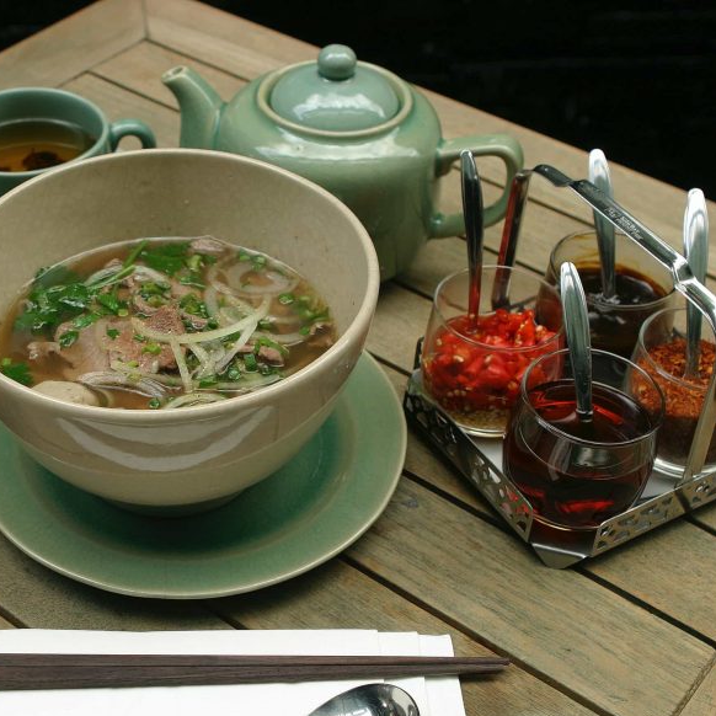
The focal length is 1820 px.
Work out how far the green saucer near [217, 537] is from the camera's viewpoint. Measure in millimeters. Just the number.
795
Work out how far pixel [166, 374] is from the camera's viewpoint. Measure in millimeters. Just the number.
812
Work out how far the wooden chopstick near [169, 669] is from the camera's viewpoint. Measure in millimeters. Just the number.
737
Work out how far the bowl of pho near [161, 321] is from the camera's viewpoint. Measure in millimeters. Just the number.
834
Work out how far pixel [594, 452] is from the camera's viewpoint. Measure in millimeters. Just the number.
764
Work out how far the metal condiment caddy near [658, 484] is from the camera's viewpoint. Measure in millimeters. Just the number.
814
